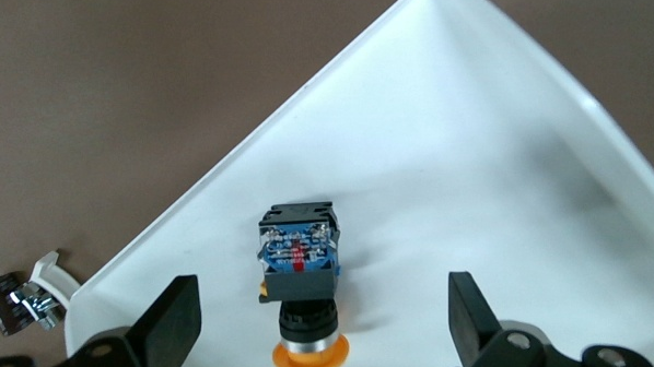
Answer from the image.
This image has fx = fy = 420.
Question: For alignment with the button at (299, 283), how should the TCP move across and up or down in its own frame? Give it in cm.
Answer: left: 1.5 cm / down: 2.2 cm

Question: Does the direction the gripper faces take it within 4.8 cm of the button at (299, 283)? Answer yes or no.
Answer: yes

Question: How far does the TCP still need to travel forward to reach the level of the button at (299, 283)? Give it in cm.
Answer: approx. 4.2 cm

